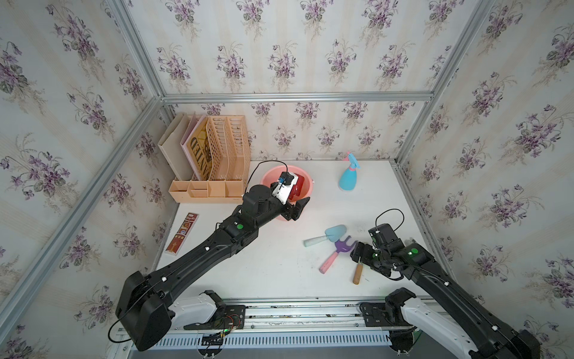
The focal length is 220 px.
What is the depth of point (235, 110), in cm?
104.9
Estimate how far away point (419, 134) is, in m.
1.11
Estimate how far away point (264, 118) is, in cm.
108.3
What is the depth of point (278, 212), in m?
0.64
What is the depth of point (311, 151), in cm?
123.3
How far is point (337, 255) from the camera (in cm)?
87.8
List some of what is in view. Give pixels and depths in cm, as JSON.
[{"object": "blue pink spray bottle", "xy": [348, 182], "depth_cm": 110.0}, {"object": "red brown flat box", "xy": [187, 224], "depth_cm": 95.8}, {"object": "beige plastic file organizer", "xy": [230, 132], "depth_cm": 110.6}, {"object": "purple rake pink handle", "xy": [340, 246], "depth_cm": 91.0}, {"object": "pink yellow magazine", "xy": [195, 143], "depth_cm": 94.4}]
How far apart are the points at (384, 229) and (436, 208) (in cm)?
56.0
